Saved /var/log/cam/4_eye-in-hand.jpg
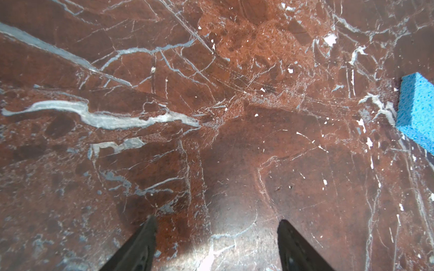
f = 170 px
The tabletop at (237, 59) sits 17 centimetres from the camera.
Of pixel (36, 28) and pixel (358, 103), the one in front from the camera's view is pixel (36, 28).
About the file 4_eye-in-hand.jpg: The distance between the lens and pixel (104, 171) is 12 centimetres.
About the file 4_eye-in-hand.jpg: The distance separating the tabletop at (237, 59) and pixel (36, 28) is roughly 15 centimetres.
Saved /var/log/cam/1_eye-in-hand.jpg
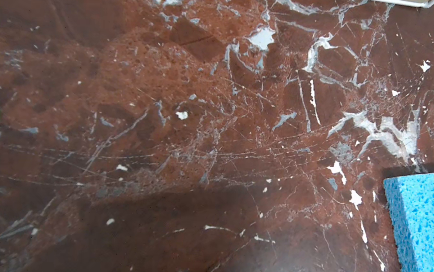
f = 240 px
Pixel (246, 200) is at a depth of 14 centimetres.
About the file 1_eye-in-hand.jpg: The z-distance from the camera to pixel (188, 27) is 17 centimetres.
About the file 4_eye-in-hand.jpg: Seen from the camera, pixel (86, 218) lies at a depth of 12 centimetres.
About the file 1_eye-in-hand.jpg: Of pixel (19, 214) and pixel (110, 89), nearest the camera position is pixel (19, 214).
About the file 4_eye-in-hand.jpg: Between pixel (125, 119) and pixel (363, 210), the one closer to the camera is pixel (125, 119).
